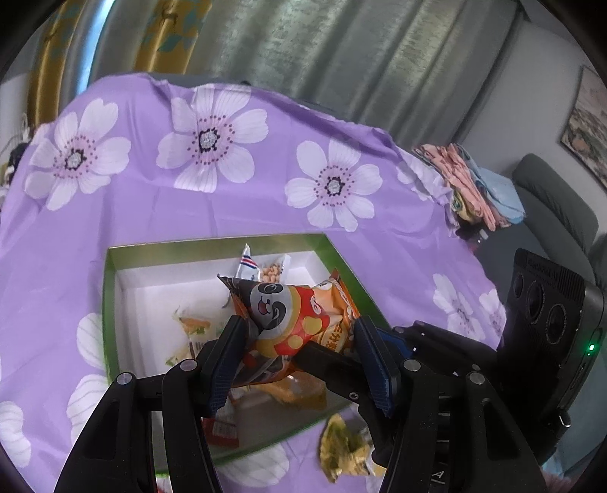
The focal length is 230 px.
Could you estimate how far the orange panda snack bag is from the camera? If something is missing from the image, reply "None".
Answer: 10.8 centimeters
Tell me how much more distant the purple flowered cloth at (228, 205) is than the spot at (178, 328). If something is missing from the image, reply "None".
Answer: 18.5 centimeters
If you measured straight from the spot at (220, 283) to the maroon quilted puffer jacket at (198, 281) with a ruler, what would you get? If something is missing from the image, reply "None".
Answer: None
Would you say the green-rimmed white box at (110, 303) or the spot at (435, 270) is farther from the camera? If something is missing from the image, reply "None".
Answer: The spot at (435, 270)
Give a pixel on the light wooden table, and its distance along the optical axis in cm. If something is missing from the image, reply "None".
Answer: None
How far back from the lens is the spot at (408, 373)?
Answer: 7.0 centimeters
